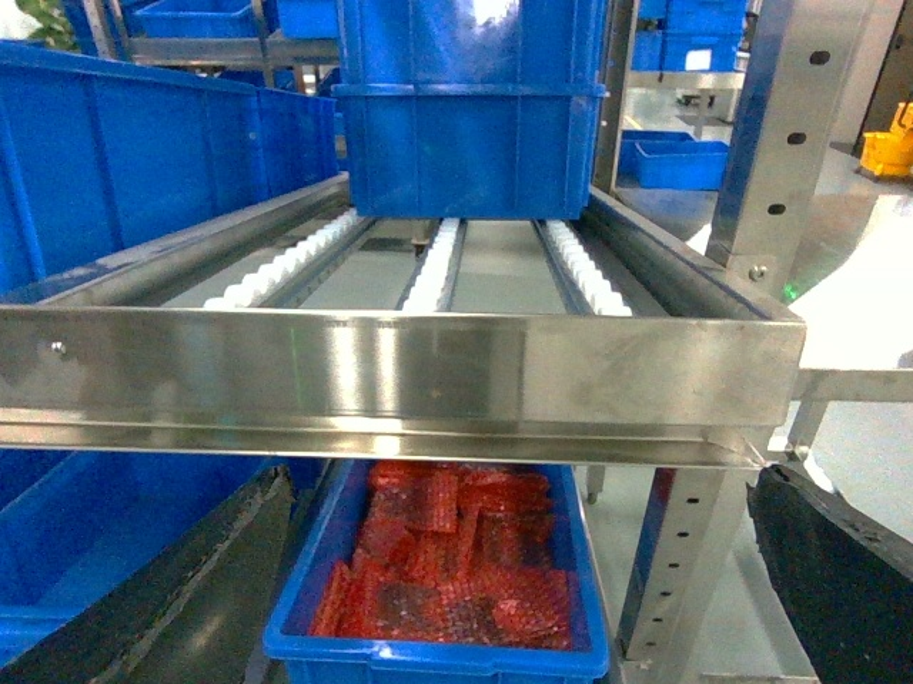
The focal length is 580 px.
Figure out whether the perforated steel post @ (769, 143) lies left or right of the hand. right
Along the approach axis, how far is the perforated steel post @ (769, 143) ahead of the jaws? 33.9 cm
